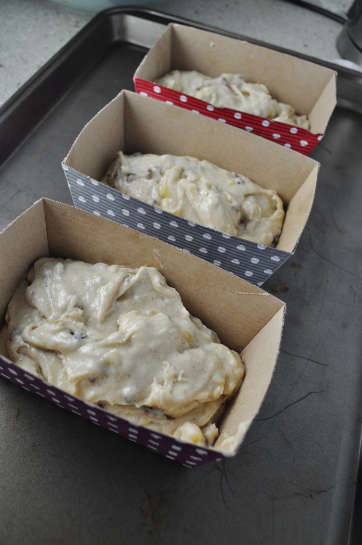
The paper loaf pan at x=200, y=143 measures 3.2 in across.
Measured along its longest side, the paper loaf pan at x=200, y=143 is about 5.9 in.
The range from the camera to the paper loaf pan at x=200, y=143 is 18.1 in.
